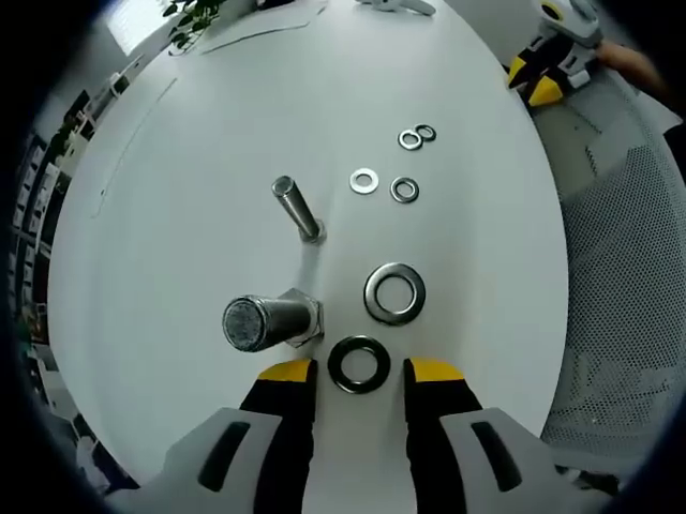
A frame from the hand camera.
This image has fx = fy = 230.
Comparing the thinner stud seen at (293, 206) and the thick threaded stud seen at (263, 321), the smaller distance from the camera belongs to the thick threaded stud.
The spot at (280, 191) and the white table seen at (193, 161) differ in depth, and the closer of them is the spot at (280, 191).
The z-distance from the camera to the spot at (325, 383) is 0.123 m.
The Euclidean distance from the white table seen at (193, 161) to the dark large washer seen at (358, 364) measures 0.225 m.
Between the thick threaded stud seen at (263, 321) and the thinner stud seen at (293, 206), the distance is 0.049 m.
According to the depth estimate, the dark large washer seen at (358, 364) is 0.125 m from the camera.
